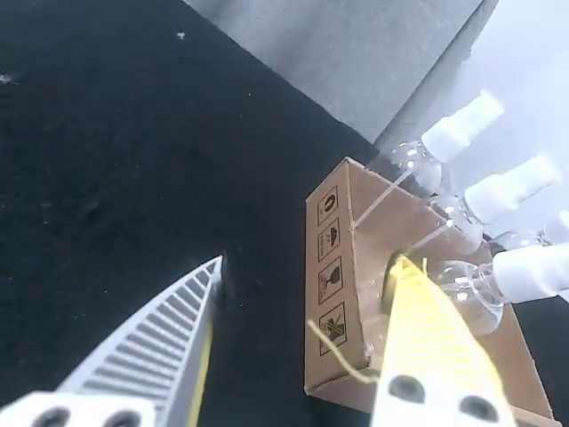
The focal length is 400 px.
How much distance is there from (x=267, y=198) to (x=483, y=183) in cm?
15.0

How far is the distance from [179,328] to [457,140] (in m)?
0.202

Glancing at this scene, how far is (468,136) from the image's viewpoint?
234mm

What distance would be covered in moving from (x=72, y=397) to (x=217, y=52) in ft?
1.255

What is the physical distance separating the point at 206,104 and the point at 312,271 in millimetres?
171

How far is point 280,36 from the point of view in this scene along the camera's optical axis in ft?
1.798

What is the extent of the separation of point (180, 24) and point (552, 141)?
2.262 ft

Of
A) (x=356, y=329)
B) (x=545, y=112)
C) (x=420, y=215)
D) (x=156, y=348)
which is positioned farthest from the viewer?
(x=545, y=112)

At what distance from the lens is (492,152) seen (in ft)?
2.505

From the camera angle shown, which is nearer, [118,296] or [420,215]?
[118,296]

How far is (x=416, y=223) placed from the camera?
268mm

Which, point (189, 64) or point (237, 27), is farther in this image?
point (237, 27)

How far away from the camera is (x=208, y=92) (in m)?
0.354

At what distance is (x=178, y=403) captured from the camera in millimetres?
81

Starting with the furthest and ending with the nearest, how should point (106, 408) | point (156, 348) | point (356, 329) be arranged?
point (356, 329) → point (156, 348) → point (106, 408)

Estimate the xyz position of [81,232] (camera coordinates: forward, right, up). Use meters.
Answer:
(0.212, -0.101, -0.012)

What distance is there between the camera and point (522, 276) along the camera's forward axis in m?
0.171

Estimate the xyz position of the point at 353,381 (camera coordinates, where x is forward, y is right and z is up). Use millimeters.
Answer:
(198, 39, -84)

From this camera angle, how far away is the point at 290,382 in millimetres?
225

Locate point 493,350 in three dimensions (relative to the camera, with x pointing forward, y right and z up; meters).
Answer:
(0.308, 0.167, -0.107)

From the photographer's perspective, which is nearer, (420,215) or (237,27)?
(420,215)

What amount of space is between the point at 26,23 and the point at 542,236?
15.34 inches

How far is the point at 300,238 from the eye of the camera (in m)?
0.304
